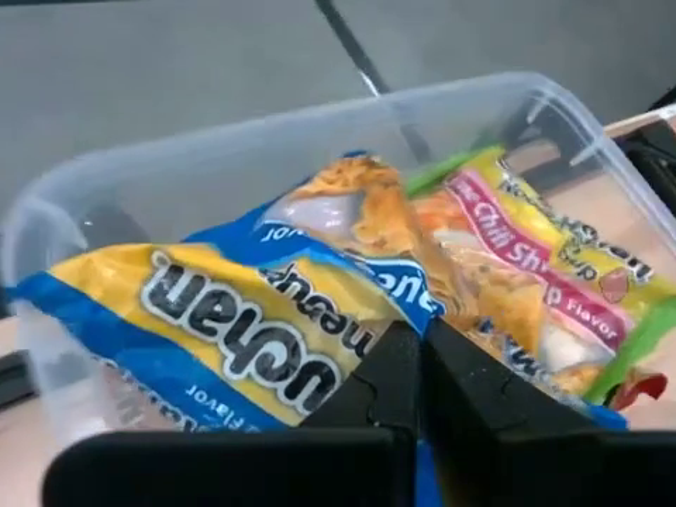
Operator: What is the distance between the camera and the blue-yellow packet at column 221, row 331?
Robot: 10.3 centimeters
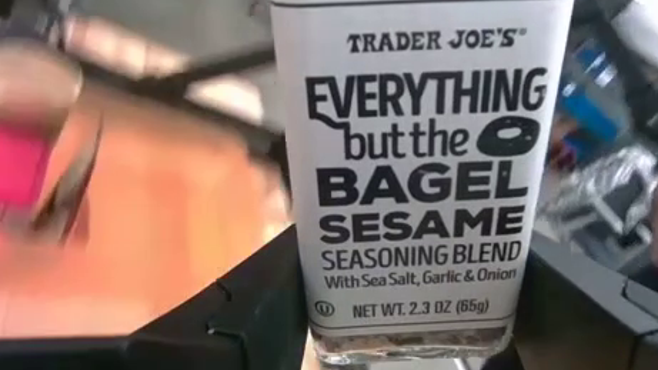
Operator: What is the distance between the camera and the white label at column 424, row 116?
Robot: 7.0 centimeters
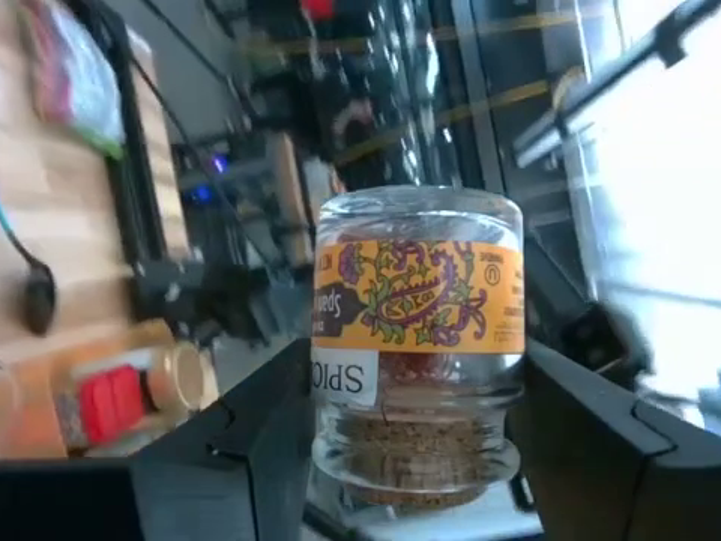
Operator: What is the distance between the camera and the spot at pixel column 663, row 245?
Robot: 346.2 centimeters
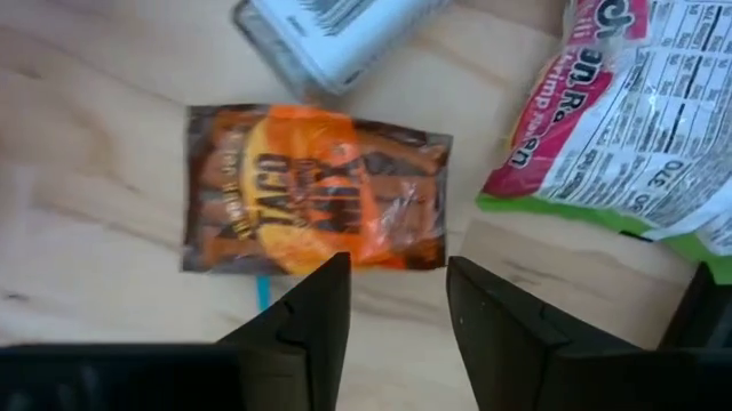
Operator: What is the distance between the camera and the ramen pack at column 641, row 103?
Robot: 13.0 centimeters
